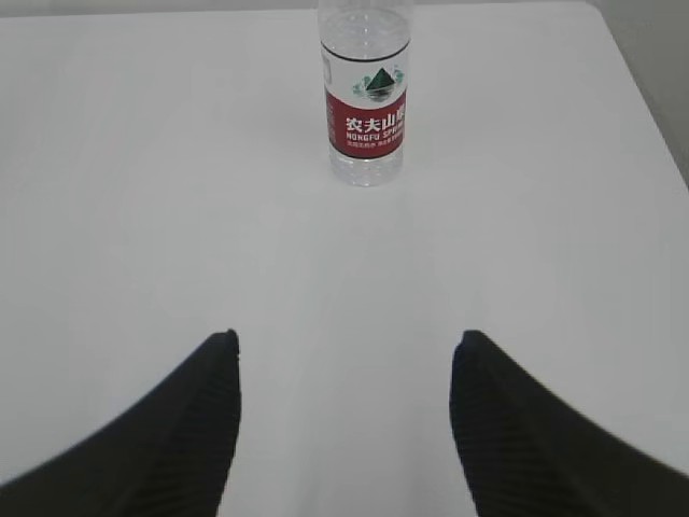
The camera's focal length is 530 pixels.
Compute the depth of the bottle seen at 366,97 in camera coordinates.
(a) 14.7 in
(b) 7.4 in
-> (a)
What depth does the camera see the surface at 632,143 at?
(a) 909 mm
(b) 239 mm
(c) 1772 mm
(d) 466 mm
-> (d)
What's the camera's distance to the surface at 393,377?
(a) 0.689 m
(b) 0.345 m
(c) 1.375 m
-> (b)
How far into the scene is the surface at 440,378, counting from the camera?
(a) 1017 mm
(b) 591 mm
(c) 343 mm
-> (c)
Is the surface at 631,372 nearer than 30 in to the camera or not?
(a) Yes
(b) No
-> (a)
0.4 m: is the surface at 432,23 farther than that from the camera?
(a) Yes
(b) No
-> (a)
